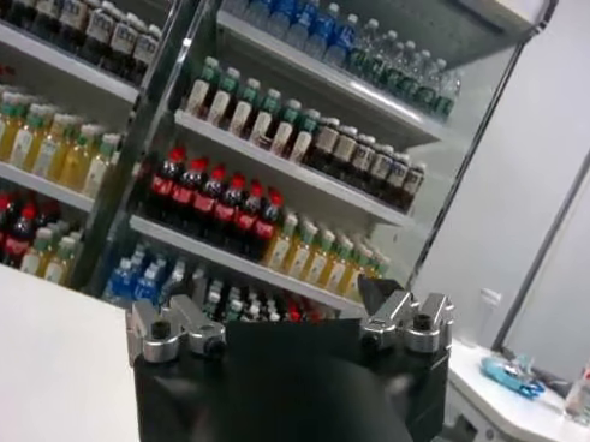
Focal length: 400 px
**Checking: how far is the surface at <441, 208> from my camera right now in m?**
1.32

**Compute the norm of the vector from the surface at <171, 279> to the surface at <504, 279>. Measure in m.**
1.78

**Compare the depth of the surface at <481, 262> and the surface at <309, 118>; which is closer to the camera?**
surface at <309, 118>

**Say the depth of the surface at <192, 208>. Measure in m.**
1.29

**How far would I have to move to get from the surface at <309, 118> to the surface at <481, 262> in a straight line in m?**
1.37

